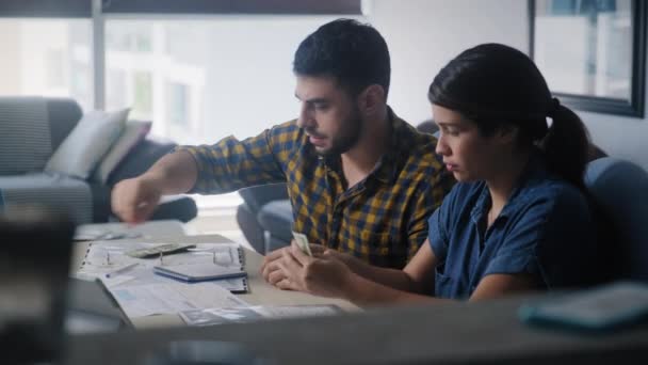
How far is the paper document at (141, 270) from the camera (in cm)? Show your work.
Edge pixels: (85, 254), (244, 268)
Real span across the line of sight ~ 36.7 cm
Span in pixels = sqrt((244 - 85)**2 + (268 - 254)**2) = 160 px
Focal length ~ 970 px
Distance = focal length * real span / span in pixels = 970 * 36.7 / 160 = 222.5 cm
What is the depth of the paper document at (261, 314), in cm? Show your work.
Edge pixels: (181, 318), (337, 306)
Real span across the line of sight ~ 28.1 cm
Span in pixels = sqrt((337 - 181)**2 + (318 - 306)**2) = 156 px
Distance = focal length * real span / span in pixels = 970 * 28.1 / 156 = 174.7 cm
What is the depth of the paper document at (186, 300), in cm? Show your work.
Edge pixels: (120, 307), (240, 298)
Real span across the line of sight ~ 23.2 cm
Span in pixels = sqrt((240 - 120)**2 + (307 - 298)**2) = 120 px
Distance = focal length * real span / span in pixels = 970 * 23.2 / 120 = 187.5 cm
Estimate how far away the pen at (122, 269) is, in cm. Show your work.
Edge pixels: (105, 276), (139, 264)
Real span across the line of sight ~ 7.9 cm
Span in pixels = sqrt((139 - 105)**2 + (276 - 264)**2) = 36 px
Distance = focal length * real span / span in pixels = 970 * 7.9 / 36 = 212.9 cm
